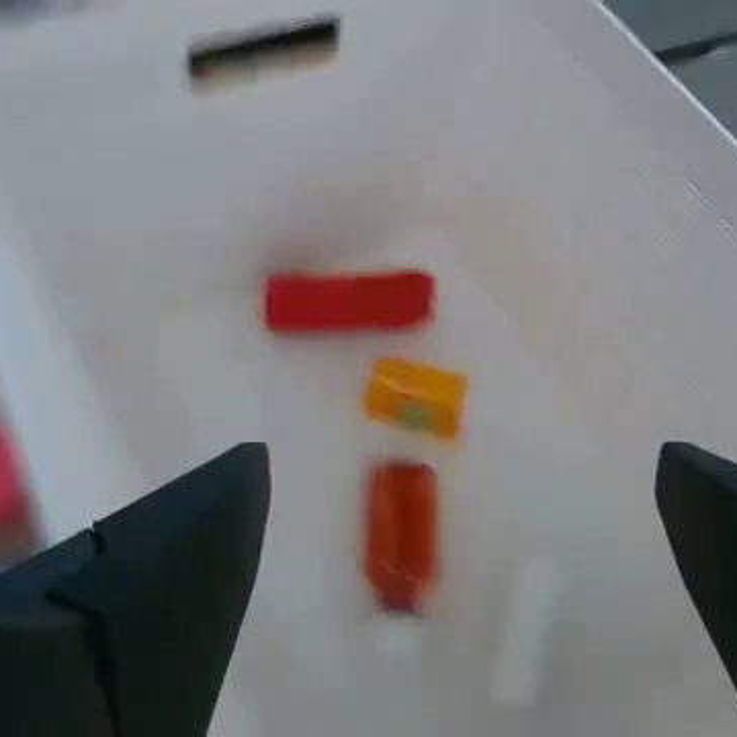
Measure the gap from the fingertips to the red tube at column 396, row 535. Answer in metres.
The red tube at column 396, row 535 is 0.273 metres away.

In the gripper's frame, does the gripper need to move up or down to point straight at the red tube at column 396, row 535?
Go down.

